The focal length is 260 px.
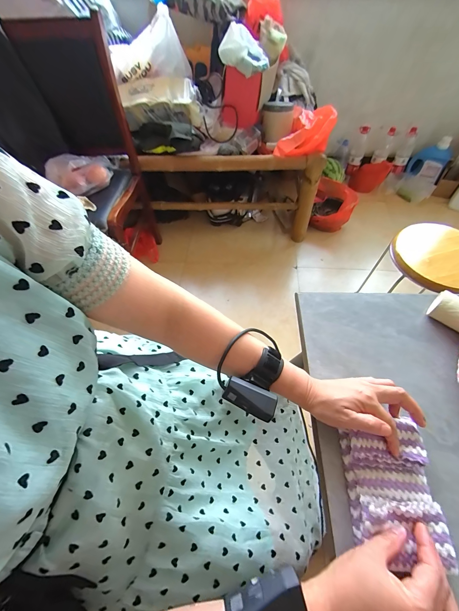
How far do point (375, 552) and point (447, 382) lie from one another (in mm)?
272

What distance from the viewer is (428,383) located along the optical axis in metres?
0.41

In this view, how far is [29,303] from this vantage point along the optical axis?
0.21 meters

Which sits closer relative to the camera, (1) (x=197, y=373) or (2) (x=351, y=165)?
(1) (x=197, y=373)

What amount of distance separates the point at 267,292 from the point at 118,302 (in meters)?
1.11

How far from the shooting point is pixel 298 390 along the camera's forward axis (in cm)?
35.7

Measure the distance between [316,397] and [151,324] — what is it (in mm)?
237

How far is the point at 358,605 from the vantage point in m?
0.24

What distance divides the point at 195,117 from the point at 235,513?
1.29m

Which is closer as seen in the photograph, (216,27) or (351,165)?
(216,27)

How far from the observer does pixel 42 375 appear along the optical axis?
0.713 feet

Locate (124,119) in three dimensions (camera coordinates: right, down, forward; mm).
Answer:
(-383, -677, 950)

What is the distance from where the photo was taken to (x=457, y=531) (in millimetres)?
312

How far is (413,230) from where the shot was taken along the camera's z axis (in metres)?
0.89

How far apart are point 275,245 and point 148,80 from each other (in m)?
0.88

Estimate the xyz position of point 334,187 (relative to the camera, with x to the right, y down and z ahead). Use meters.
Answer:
(0.548, -0.619, 1.365)

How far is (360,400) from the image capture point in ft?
1.09

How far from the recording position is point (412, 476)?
332mm

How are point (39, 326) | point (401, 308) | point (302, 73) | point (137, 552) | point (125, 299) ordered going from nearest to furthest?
1. point (39, 326)
2. point (125, 299)
3. point (137, 552)
4. point (401, 308)
5. point (302, 73)

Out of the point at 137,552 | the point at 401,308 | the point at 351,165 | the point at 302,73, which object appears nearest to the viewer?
the point at 137,552

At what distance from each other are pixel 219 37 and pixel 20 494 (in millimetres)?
1477

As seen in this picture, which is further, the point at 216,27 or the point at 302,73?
the point at 302,73

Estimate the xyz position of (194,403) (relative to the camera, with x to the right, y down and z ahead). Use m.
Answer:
(-0.063, 0.178, 0.476)
